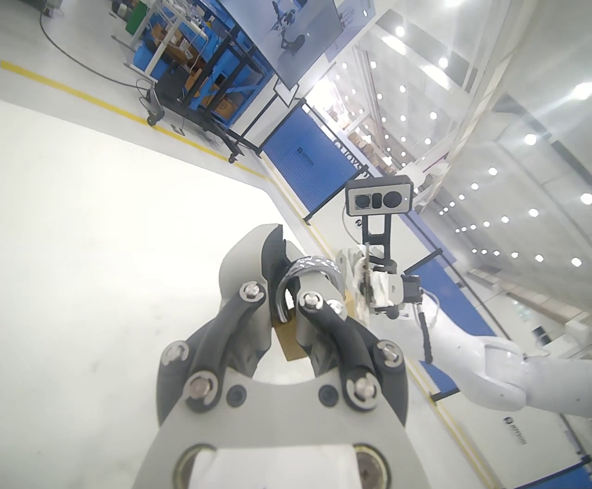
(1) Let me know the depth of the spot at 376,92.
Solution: Maybe 5.91 m.
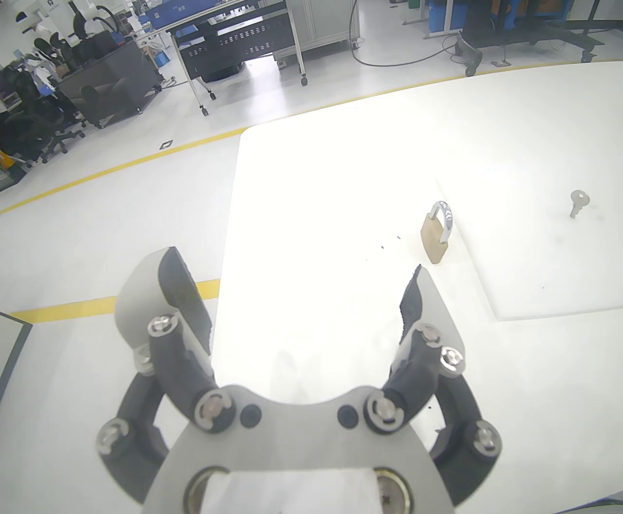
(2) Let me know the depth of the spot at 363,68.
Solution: Maybe 2.20 m.
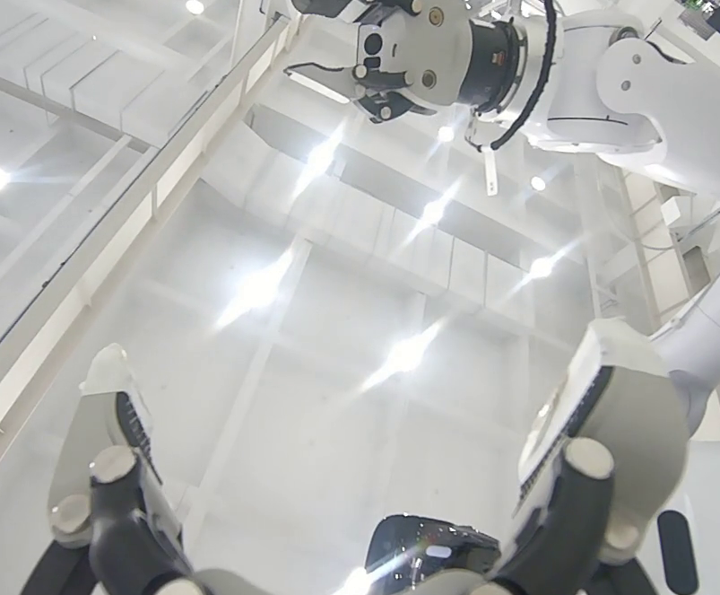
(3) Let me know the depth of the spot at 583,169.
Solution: Maybe 5.13 m.
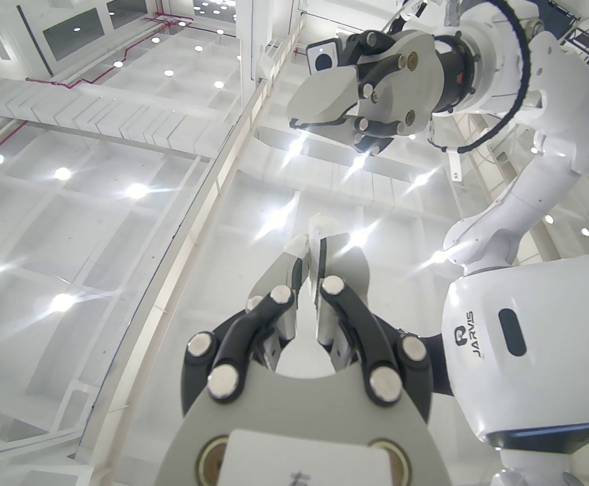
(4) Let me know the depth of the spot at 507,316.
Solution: Maybe 0.31 m.
